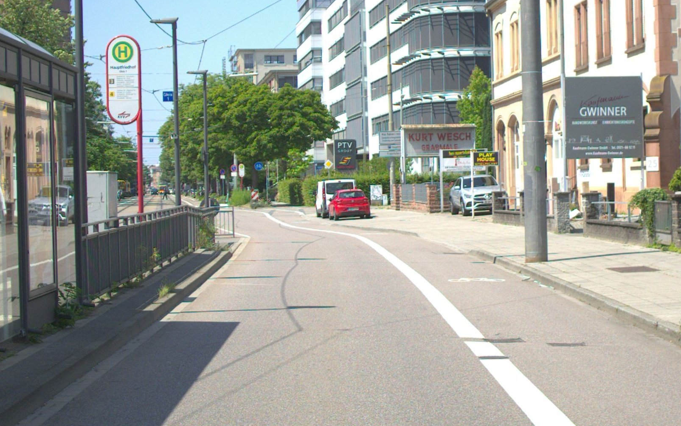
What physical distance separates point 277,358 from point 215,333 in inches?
89.3

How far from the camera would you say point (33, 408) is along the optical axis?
372 inches

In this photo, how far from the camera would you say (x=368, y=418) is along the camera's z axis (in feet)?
31.3

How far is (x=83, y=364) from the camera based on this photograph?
454 inches

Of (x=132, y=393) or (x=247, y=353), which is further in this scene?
(x=247, y=353)

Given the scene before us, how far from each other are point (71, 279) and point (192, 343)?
1356 mm

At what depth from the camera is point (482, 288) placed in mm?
21289

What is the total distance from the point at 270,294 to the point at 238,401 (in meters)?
9.95

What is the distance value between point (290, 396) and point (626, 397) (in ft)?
7.93

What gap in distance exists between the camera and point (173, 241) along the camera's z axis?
2359 centimetres

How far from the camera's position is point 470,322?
16254 mm

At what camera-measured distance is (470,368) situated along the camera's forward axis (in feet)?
40.2

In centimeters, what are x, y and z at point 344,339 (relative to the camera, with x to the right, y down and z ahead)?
(3, 125, 1455)

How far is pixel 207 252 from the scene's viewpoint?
29.0 m

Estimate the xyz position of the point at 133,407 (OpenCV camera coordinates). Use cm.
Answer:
(-143, 133, 1008)

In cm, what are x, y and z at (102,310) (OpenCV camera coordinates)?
(-258, 105, 1582)

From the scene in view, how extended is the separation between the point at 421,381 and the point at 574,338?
12.0ft

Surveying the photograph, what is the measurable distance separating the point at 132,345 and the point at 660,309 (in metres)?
6.19

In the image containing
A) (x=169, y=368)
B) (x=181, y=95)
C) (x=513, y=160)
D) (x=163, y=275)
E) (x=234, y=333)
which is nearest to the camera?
(x=169, y=368)

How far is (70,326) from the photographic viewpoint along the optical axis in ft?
46.2

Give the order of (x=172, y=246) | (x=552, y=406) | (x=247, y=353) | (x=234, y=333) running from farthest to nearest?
(x=172, y=246) → (x=234, y=333) → (x=247, y=353) → (x=552, y=406)

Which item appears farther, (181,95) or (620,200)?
(620,200)

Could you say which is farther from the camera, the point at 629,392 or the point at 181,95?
the point at 181,95
